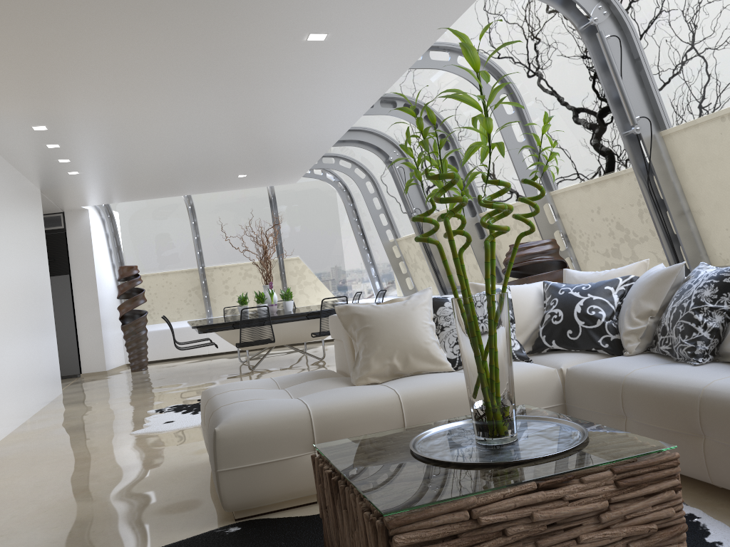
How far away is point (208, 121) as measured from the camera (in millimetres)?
6572

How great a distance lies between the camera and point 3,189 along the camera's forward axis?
22.6ft

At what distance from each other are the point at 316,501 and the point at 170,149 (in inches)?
220

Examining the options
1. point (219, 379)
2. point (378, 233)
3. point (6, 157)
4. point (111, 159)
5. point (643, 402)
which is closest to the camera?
point (643, 402)

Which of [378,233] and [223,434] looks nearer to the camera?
[223,434]

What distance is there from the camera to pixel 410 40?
4.99m

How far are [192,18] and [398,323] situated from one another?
7.99 feet

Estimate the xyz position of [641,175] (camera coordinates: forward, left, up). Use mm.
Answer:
(4899, -2146, 760)

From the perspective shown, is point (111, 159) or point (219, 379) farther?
point (219, 379)

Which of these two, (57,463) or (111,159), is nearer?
(57,463)

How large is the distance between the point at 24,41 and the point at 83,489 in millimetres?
2936

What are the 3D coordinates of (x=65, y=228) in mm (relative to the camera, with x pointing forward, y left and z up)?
(11044, 5224, 778)

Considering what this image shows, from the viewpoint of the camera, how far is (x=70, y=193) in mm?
9482

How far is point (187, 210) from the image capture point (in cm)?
1205

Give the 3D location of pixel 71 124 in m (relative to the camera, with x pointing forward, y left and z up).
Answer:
(6.15, 2.85, 1.45)

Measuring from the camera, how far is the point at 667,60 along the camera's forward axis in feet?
15.1

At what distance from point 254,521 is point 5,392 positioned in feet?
14.3

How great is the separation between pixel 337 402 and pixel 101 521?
4.38 feet

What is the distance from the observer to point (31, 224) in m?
8.17

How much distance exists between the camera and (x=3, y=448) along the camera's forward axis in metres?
5.37

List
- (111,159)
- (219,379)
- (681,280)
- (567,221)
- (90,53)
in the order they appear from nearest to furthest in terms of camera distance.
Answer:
1. (681,280)
2. (90,53)
3. (567,221)
4. (111,159)
5. (219,379)

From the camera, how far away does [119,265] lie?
12.1m

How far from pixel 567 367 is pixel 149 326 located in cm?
1029
